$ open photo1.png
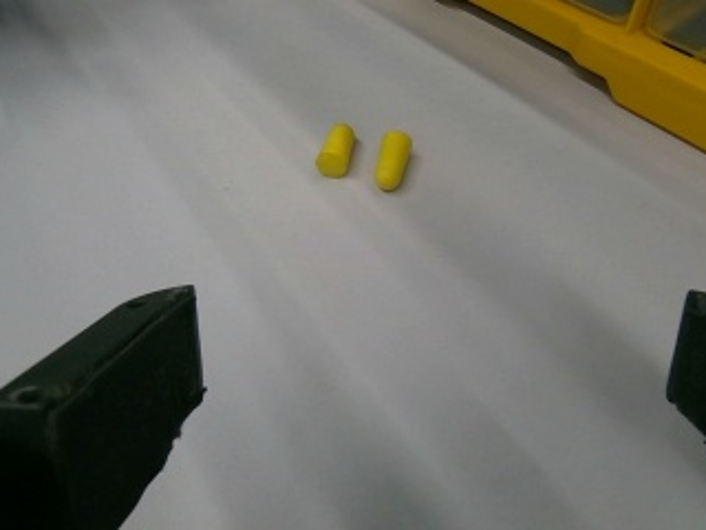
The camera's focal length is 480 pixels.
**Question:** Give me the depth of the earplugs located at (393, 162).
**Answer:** 18.7 cm.

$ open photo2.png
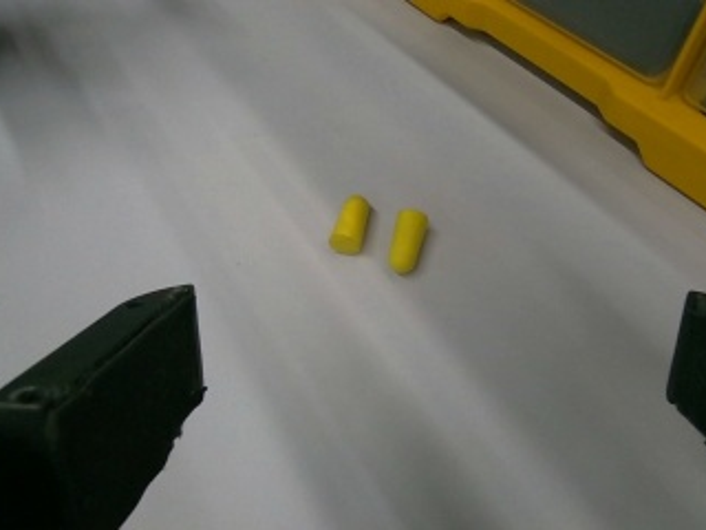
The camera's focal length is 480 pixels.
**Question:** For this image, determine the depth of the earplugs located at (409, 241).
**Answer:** 18.3 cm.

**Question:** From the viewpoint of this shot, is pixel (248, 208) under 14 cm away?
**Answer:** No.

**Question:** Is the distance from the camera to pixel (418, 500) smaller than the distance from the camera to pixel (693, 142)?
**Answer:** Yes.

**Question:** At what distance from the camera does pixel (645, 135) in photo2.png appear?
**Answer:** 18.8 cm.

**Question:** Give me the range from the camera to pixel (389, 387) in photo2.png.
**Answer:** 16.4 cm.

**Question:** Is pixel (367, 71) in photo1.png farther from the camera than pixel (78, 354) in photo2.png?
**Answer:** Yes.

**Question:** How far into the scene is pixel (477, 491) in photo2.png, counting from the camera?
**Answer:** 14.4 cm.

